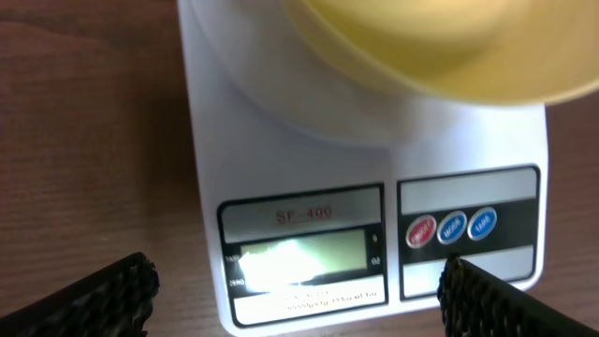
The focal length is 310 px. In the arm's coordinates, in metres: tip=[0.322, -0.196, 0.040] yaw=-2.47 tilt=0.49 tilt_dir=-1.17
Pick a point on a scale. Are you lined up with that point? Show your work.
Scale: pixel (342, 206)
Where the gripper would land: (289, 252)
Error right in the image: about 0.021 m
Error up in the image: about 0.019 m
Image right, in the arm's axes = (cos(yaw), sin(yaw)) = (cos(-2.47), sin(-2.47)) = (-0.783, -0.622)
Image up, in the arm's axes = (-sin(yaw), cos(yaw)) = (0.622, -0.783)
Move = error right * image right + error up * image up = 0.021 * (-0.783, -0.622) + 0.019 * (0.622, -0.783) = (-0.005, -0.028) m
New position = tip + move = (0.322, -0.196) + (-0.005, -0.028) = (0.317, -0.224) m
Length of the move = sqrt((-0.005)^2 + (-0.028)^2) = 0.028 m
Lined up (within 0.02 m)? 0.028 >= 0.02, so no
